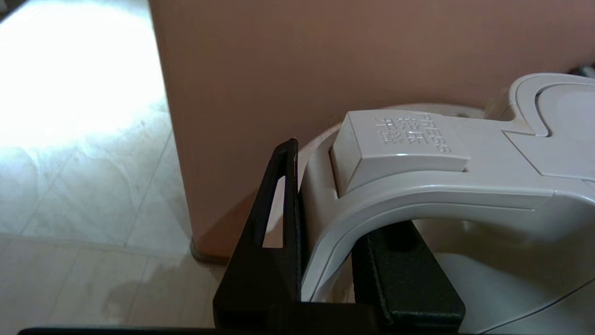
Between the spot at pixel (249, 122) and the spot at pixel (310, 27), the one lying at greater depth is the spot at pixel (249, 122).
The distance of the spot at pixel (1, 47) from the spot at pixel (249, 122) is about 1533mm.
The range from the camera to the spot at pixel (82, 48) is 1474mm.
The camera is separated from the spot at pixel (1, 47) by 1390mm.
Taking depth into account, the spot at pixel (214, 176) and the spot at pixel (310, 27) are 393mm apart.
The depth of the spot at pixel (57, 61) is 1400mm.
Between the spot at pixel (214, 176) and the spot at pixel (583, 47), the lens is nearest to the spot at pixel (583, 47).
